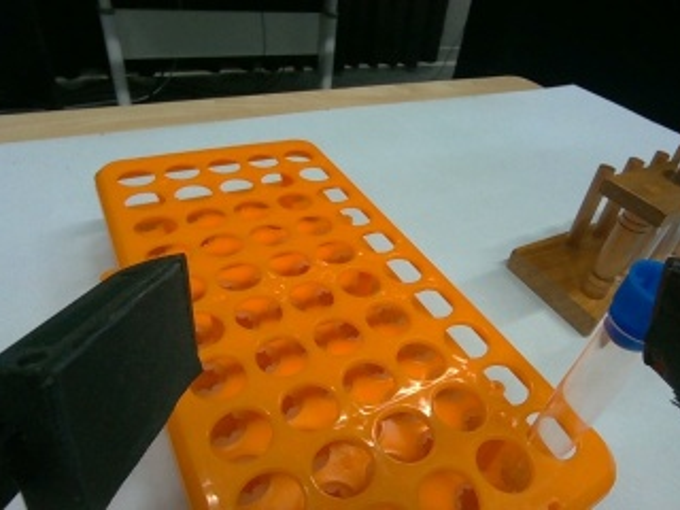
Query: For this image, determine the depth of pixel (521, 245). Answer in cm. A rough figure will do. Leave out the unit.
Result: 31
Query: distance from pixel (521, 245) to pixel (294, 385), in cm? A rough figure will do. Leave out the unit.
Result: 22
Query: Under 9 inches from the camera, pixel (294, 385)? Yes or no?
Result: Yes.
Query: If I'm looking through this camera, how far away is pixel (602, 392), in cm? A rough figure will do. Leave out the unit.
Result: 12
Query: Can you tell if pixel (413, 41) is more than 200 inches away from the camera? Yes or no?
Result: No.
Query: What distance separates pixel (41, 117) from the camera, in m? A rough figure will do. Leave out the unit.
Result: 0.43
